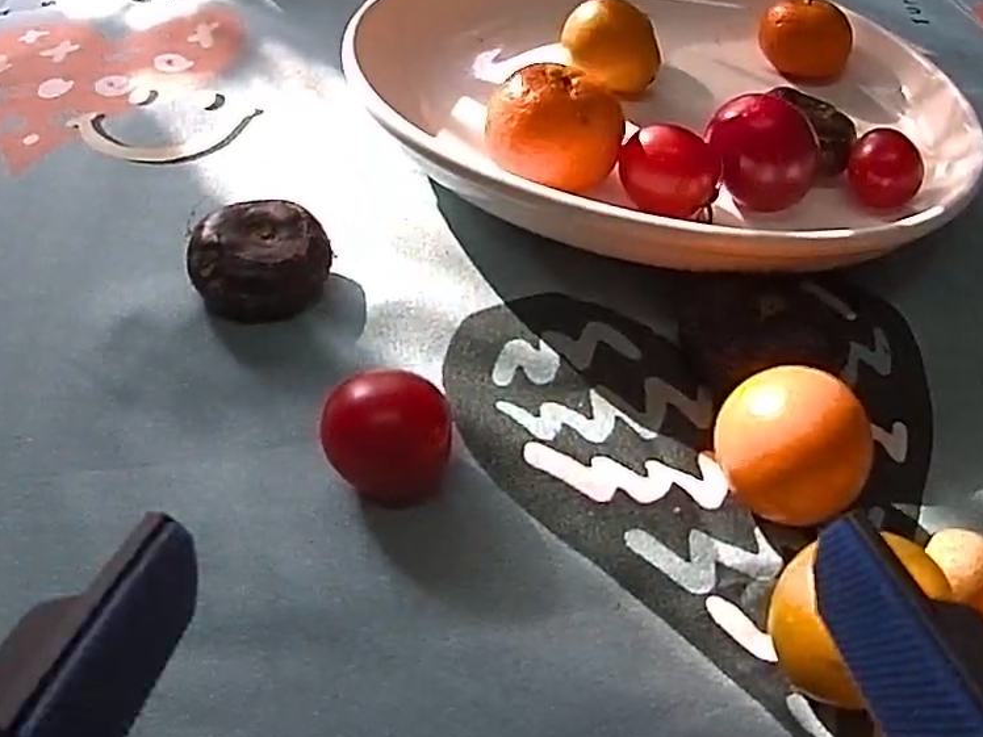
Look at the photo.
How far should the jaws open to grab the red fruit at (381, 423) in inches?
1.2
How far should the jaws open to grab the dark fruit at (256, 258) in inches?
1.7
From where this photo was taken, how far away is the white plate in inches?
13.4
